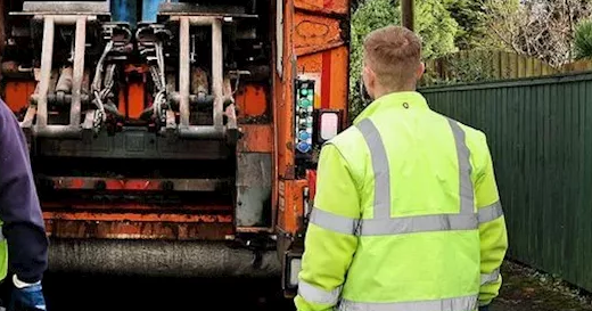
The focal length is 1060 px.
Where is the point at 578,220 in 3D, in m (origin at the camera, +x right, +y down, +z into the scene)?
(2.08, 0.48, 8.09)

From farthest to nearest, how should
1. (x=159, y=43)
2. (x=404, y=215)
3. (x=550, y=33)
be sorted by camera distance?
(x=550, y=33)
(x=159, y=43)
(x=404, y=215)

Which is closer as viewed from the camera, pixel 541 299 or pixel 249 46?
pixel 249 46

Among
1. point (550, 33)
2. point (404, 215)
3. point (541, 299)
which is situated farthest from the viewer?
point (550, 33)

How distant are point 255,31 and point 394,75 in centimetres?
257

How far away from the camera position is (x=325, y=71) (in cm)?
623

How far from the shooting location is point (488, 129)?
10.5 m

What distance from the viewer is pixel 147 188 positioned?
18.0 ft

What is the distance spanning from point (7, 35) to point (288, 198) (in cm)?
182

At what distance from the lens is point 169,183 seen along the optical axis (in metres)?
5.47

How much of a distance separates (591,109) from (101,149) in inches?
160

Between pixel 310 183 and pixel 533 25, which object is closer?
pixel 310 183

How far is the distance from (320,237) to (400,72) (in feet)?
1.95

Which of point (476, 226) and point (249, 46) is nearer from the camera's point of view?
point (476, 226)

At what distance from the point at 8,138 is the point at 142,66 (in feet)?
7.70

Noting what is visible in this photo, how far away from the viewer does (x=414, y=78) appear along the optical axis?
336 cm

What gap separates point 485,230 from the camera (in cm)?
338

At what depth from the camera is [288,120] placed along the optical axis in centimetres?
525

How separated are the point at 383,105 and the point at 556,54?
69.3ft

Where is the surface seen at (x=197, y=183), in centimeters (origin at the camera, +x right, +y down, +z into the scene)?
(-51, 15, 546)

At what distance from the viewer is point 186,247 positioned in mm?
5487

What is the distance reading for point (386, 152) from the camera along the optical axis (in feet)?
10.3

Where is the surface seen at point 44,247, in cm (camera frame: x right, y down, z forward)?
(-82, 30, 340)
